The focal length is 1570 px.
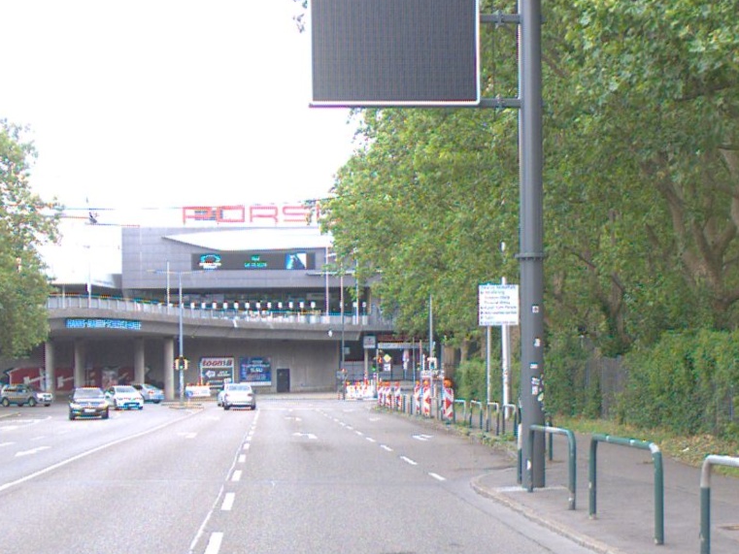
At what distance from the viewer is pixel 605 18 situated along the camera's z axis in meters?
18.3

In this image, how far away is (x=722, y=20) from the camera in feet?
60.0

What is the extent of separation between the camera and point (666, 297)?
42305 mm

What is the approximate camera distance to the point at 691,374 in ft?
115

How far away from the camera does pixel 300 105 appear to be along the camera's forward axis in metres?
22.0

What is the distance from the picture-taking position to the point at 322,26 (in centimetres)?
2210

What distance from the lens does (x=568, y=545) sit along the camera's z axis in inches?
600

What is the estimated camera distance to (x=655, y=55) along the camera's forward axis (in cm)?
1812

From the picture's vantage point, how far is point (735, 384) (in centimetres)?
3021
